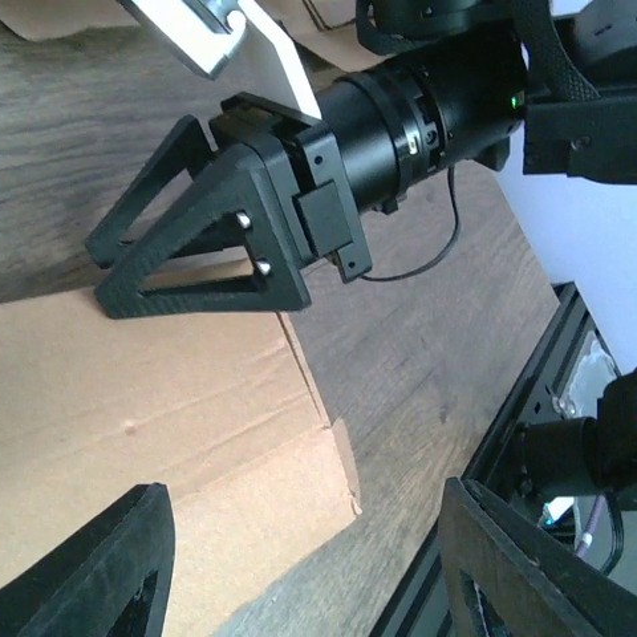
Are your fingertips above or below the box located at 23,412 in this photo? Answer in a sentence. The fingertips appear below the box located at 23,412 in the photo.
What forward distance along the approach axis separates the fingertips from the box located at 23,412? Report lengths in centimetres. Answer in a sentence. The forward distance from the fingertips along the approach axis to the box located at 23,412 is 7.2 centimetres.
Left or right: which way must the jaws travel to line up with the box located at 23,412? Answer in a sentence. To center on the box located at 23,412, the arm must translate left.
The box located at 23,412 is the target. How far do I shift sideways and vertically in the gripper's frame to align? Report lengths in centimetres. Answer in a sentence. The sideways and vertical offset from the gripper's axis to the box located at 23,412 is 9.4 centimetres to the left and 2.8 centimetres down.
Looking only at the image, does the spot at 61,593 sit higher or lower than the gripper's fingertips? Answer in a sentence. The spot at 61,593 is lower in the image.
